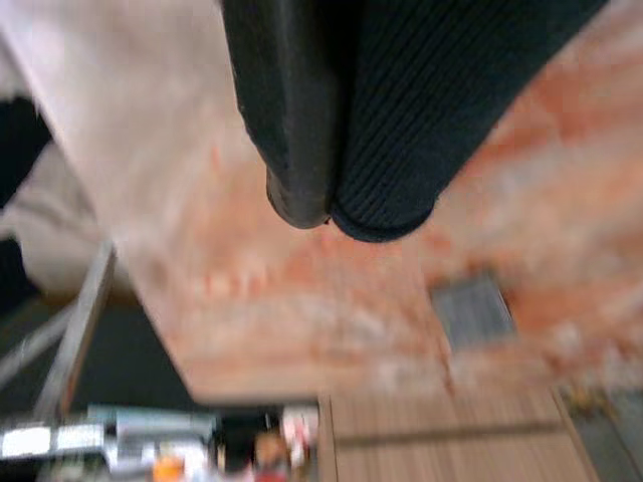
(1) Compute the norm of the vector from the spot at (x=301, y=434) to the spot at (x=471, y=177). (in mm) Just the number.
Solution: 981
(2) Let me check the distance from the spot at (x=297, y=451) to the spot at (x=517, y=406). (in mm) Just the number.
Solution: 554
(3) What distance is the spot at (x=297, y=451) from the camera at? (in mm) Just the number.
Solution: 1042
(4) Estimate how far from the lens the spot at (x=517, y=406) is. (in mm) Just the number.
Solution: 896
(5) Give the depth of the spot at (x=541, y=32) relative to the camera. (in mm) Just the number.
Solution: 62
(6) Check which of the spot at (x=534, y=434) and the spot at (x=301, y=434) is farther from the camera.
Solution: spot at (x=301, y=434)
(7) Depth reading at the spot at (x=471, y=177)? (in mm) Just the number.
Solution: 235
